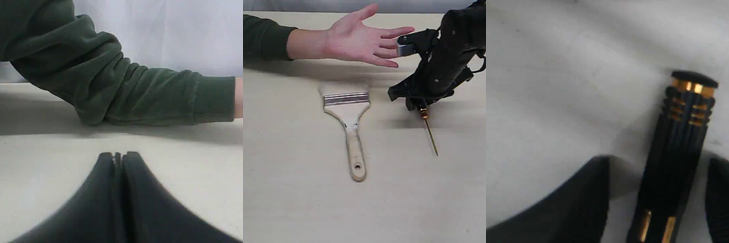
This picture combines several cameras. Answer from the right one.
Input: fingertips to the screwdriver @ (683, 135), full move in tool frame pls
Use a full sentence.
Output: I can touch the screwdriver @ (683, 135) with my fingertips by moving 0.8 centimetres right, 2.3 centimetres up and 0.7 centimetres back.
